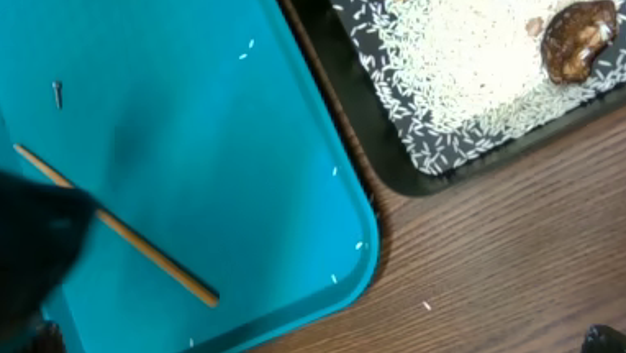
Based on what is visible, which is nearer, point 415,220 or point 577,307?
point 577,307

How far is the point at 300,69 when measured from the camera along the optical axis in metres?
0.333

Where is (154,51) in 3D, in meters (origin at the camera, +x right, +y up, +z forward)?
(-0.118, 0.093, 0.395)

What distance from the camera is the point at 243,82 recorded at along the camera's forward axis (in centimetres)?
36.2

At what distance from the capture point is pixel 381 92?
0.320 metres

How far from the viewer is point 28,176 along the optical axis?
0.469 meters

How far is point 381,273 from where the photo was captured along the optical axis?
329 millimetres

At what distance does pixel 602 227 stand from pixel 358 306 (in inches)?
5.82

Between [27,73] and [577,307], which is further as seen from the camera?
[27,73]

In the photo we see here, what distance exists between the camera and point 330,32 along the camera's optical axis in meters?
0.330

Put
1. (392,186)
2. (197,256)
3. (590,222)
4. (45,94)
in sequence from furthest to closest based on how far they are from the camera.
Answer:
(45,94) > (197,256) > (392,186) > (590,222)

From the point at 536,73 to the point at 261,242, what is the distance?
20.1 cm

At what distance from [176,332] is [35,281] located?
0.197 m

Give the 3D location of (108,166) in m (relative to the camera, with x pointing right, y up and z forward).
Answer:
(-0.161, 0.008, 0.422)

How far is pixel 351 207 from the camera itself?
1.087ft

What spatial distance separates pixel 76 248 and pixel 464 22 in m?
0.233

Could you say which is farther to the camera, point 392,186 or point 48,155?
point 48,155

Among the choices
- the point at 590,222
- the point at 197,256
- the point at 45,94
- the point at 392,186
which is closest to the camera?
the point at 590,222

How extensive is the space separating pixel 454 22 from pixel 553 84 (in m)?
0.064

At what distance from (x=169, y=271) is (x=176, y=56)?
159 mm

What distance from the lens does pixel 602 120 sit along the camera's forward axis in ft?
0.884

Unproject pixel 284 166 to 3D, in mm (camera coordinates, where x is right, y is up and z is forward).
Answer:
(-19, 7, 351)

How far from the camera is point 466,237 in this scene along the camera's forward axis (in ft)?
0.999
